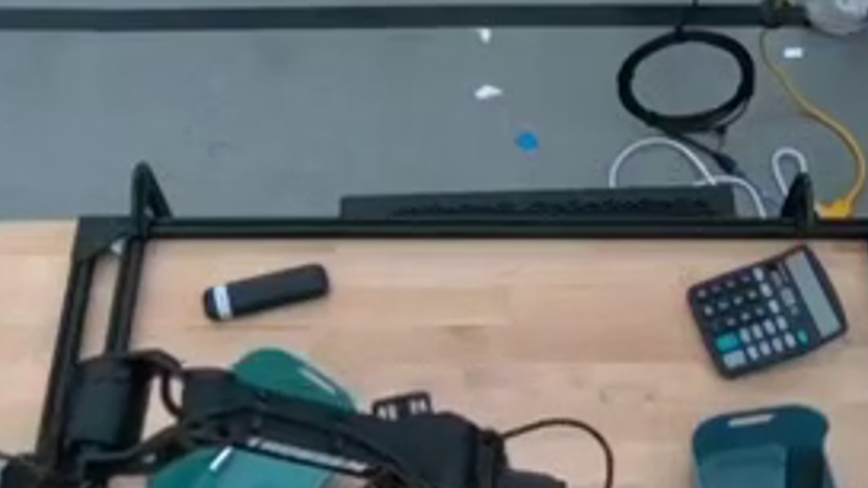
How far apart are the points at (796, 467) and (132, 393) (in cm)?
48.8
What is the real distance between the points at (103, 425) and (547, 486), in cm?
34.5
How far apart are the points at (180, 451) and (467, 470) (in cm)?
20.8
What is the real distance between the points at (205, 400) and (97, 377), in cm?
8.7
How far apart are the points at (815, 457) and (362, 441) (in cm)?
33.7
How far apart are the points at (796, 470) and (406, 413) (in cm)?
35.3
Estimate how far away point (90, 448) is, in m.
0.706
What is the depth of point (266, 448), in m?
0.714
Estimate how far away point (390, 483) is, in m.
0.754
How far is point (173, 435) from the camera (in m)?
0.688
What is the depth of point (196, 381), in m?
0.701
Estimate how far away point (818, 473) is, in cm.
76.1
